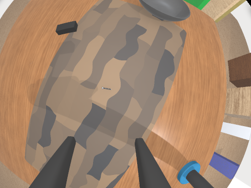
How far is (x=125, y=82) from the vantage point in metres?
0.24

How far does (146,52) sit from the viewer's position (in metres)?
0.25

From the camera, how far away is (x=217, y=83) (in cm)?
27.4

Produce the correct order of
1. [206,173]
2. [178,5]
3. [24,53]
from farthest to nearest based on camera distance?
1. [206,173]
2. [178,5]
3. [24,53]

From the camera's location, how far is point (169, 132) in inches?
9.56

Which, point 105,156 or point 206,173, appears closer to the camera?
point 105,156

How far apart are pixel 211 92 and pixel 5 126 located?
761 mm

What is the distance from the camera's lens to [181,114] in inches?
9.83

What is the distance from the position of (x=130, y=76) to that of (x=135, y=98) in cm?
5.4

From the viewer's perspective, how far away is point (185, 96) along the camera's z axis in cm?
25.4

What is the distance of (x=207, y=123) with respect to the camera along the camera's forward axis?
0.26 metres

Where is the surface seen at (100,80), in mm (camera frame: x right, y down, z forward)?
(-58, -32, 233)

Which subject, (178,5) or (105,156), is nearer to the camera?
(105,156)

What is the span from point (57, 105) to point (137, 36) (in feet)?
0.90

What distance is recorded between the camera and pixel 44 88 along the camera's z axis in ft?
0.71

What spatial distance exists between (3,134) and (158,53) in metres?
0.64

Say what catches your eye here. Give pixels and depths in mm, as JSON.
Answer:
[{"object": "bowl", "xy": [163, 4], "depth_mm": 268}, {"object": "block", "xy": [67, 28], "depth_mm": 212}]

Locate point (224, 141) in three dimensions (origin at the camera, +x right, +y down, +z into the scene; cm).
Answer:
(188.9, 79.7, 117.7)
